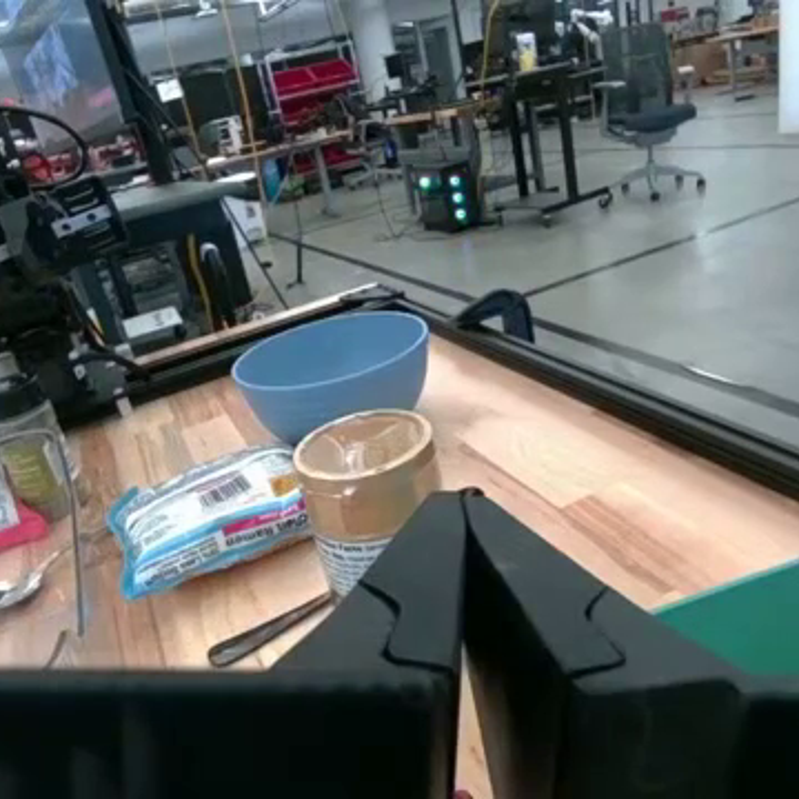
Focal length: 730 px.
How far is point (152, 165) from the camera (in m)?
1.251
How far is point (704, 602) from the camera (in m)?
0.249
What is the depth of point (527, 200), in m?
5.490
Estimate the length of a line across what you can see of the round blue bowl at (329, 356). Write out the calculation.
True size ≈ 13.1 cm
Opposite edges: (247, 400), (426, 346)
Size in the image = √((426 − 247)² + (400 − 346)²) = 187 px
